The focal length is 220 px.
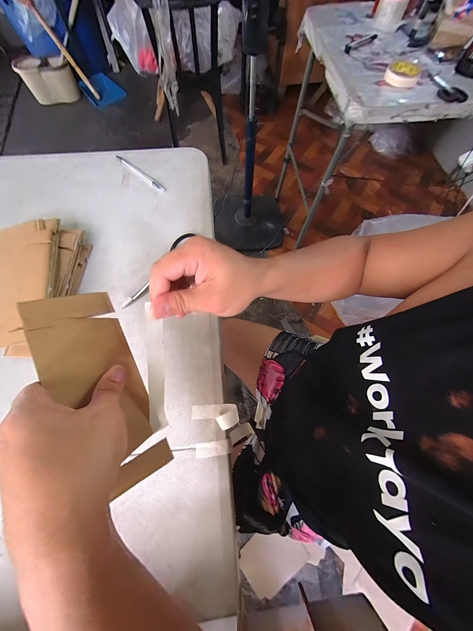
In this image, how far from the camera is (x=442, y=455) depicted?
151 millimetres

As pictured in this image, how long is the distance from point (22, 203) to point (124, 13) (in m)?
1.38

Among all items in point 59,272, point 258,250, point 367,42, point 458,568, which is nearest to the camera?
point 458,568

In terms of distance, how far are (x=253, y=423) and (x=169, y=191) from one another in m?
0.60

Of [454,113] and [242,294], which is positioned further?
[454,113]

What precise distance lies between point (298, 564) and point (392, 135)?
8.486 ft

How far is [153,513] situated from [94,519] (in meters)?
0.20

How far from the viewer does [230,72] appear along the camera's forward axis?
1.78 meters

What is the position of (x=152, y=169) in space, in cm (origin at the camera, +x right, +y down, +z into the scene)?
(-18.1, -31.6, 47.7)

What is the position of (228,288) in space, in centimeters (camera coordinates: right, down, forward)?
(-0.7, -2.4, 19.7)

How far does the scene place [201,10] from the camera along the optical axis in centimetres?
106.0

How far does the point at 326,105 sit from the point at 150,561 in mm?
2706

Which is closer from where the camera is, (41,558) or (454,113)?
(41,558)

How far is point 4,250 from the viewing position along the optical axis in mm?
350

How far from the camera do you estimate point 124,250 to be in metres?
0.41

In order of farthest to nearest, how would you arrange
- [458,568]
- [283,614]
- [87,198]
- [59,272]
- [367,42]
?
1. [367,42]
2. [87,198]
3. [59,272]
4. [283,614]
5. [458,568]

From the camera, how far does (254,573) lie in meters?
0.83

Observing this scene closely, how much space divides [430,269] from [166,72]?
1563 millimetres

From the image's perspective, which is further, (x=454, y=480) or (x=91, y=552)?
(x=454, y=480)

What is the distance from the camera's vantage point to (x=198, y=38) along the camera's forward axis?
1.13 m

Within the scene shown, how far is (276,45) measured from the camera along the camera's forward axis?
4.628 ft

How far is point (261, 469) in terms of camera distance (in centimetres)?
45.3

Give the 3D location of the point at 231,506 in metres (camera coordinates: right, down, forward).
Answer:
(-0.006, 0.248, 0.275)
